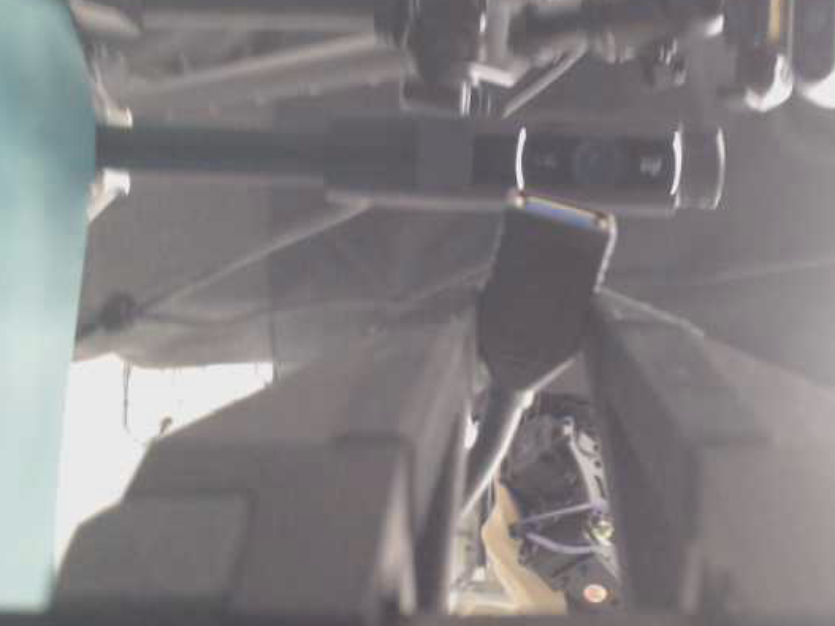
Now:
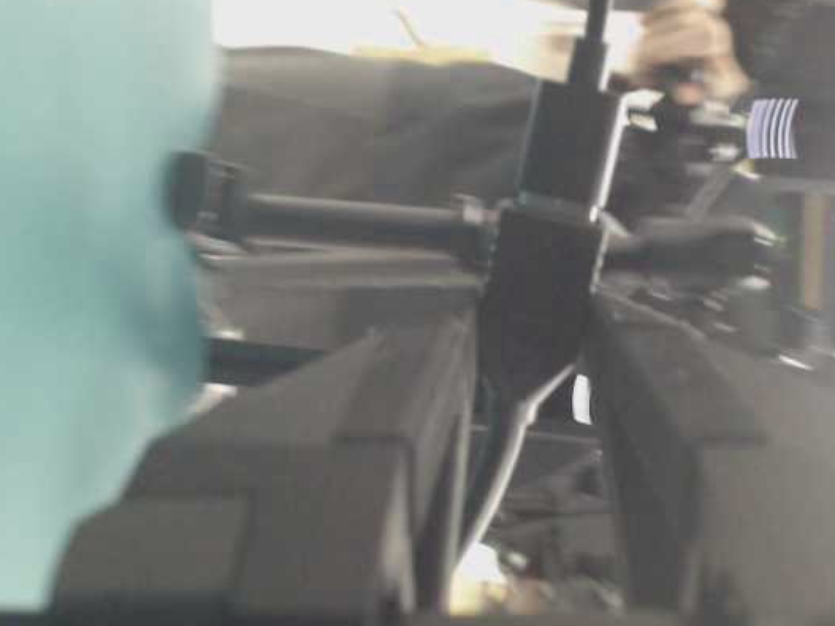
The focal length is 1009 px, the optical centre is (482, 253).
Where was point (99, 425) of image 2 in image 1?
out of view
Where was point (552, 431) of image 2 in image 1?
[487, 207]
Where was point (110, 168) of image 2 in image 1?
out of view
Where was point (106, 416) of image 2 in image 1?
out of view
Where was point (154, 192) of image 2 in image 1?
out of view
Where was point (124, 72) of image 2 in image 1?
out of view
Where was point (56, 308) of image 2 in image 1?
out of view
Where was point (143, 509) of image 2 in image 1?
on the gripper
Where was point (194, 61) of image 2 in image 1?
out of view
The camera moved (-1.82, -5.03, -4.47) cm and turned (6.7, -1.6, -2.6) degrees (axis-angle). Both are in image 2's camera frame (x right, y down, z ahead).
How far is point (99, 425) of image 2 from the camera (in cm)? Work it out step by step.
Same point in image 1: out of view, so can't triangulate
Estimated depth ≈ 39.1 cm
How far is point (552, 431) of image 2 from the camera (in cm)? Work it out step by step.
Same point in image 1: (487, 207)
Lens distortion: small
With the camera's turn undone = (487, 207) rotated by (-6.7, 1.6, 2.6) degrees = (515, 326)
Parallax in y = 326 − 431 = -105 px
Pixels from centre = 326 − 253 = 73 px
Depth = (focal length × move down − pixels from centre × move ahead) ÷ parallax = (1009 × (-5.03) − 73 × (-4.47)) ÷ (-105) = (-5075.27 − (-326.31)) ÷ (-105) = -4748.96 ÷ (-105) = 45.2 cm
